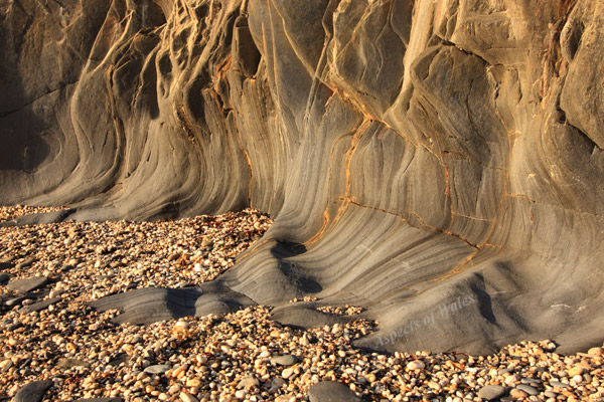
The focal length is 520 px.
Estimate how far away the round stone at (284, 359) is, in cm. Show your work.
Edges: (270, 360), (297, 360)
Physical size ≈ 19.7 cm
Size in the image = 297 − 270 = 27 px
Distance from the camera = focal length × physical size / size in the image = 520 × 19.7 / 27 = 379.4 cm
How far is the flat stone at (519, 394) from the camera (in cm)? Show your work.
Edges: (509, 392), (528, 396)
Physical size ≈ 11.4 cm
Size in the image = √((528 − 509)² + (396 − 392)²) = 19 px
Distance from the camera = focal length × physical size / size in the image = 520 × 11.4 / 19 = 312.0 cm
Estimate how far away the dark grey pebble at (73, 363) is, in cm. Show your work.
Edges: (57, 364), (89, 364)
Physical size ≈ 26.0 cm
Size in the image = 89 − 57 = 32 px
Distance from the camera = focal length × physical size / size in the image = 520 × 26.0 / 32 = 422.5 cm
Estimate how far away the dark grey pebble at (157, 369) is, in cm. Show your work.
Edges: (144, 369), (169, 369)
Physical size ≈ 18.5 cm
Size in the image = 169 − 144 = 25 px
Distance from the camera = focal length × physical size / size in the image = 520 × 18.5 / 25 = 384.8 cm
